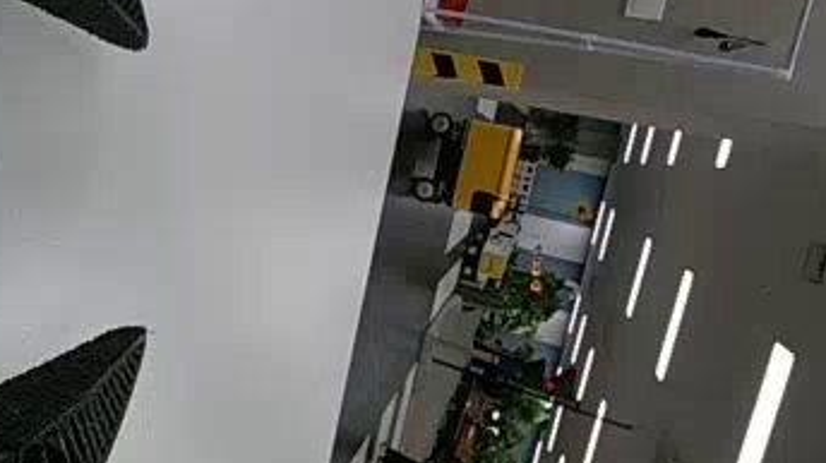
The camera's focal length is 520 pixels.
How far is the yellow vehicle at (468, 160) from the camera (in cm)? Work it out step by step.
Real size ≈ 69.7 cm
Endpoints: (457, 207), (479, 121)
Size in the image = √((479 − 457)² + (207 − 121)²) = 89 px
Distance = focal length × real size ÷ size in the image = 520 × 69.7 ÷ 89 = 407.2 cm
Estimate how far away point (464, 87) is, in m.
2.44
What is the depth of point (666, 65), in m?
1.83
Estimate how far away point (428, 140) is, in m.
4.44
